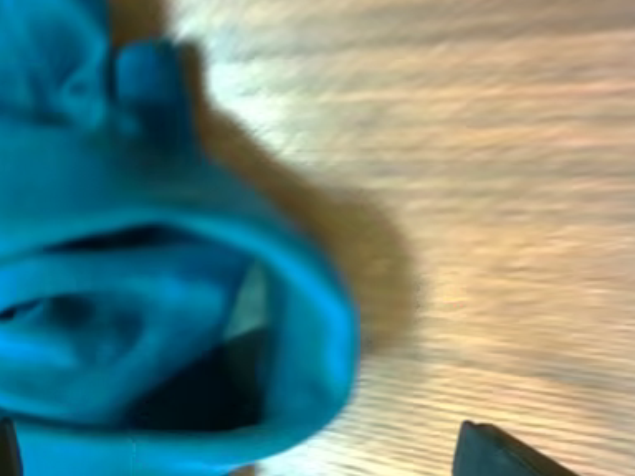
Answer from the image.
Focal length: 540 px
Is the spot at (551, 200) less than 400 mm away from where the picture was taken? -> Yes.
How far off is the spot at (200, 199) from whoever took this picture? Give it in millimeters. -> About 162 mm.
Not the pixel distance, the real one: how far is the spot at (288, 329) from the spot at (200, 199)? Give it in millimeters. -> About 51 mm.
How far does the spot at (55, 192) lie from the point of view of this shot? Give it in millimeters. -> About 157 mm.
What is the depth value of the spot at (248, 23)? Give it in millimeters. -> About 186 mm.
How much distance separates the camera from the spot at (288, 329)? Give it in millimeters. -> About 175 mm.
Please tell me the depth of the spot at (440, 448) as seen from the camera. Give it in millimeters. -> About 186 mm.
